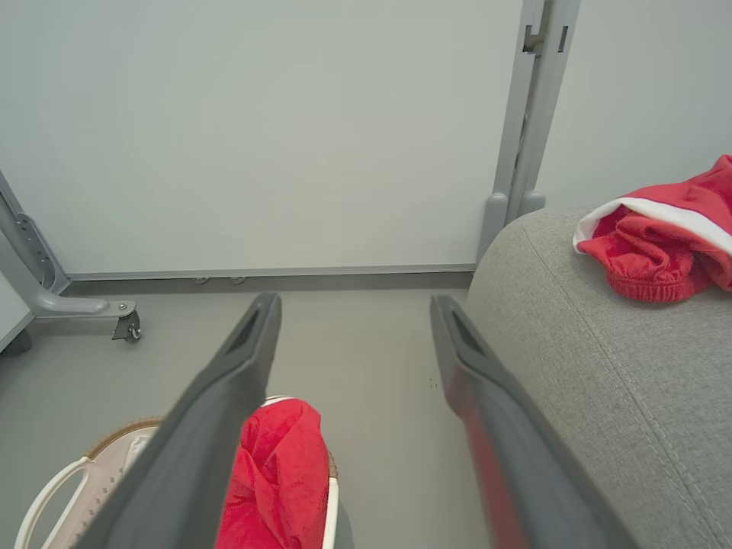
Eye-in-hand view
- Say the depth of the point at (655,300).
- 28.1 centimeters
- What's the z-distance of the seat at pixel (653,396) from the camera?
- 24.5 centimeters
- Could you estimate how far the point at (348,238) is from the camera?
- 76.3 centimeters
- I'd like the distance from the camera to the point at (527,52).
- 58.1 centimeters
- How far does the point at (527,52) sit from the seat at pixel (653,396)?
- 54.0 centimeters
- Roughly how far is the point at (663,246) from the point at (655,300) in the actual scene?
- 4.1 centimeters
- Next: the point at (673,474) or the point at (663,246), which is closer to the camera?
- the point at (673,474)
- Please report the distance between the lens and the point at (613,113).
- 62.8 centimeters
